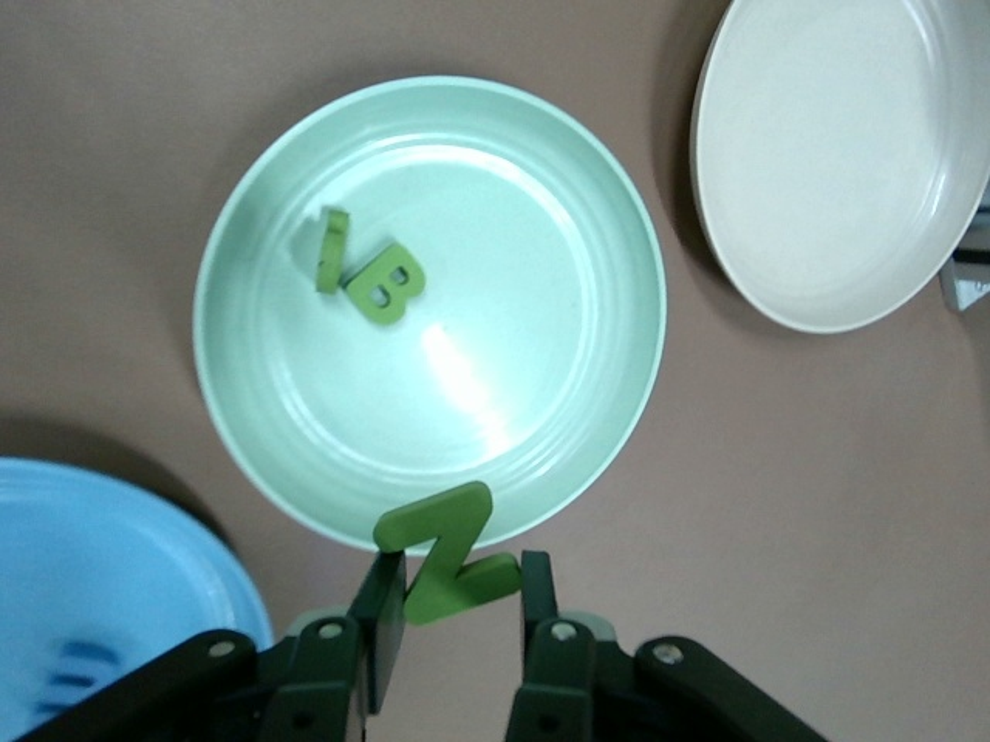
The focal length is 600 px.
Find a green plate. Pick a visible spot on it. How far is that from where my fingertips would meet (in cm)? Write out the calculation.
Where the fingertips would meet: pixel (462, 604), depth ≈ 16.4 cm
Green plate: pixel (511, 379), depth ≈ 28.5 cm
Forward = object depth - fingertip depth = 28.5 - 16.4 = 12.1 cm
Right of the fingertips ≈ 1.6 cm
Down from the fingertips ≈ -6.1 cm
Total distance = sqrt(forward^2 + right^2 + down^2) = sqrt(12.1^2 + 1.6^2 + (-6.1)^2) = 13.6 cm
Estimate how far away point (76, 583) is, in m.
0.24
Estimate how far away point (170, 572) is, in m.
0.25
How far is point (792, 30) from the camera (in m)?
0.29
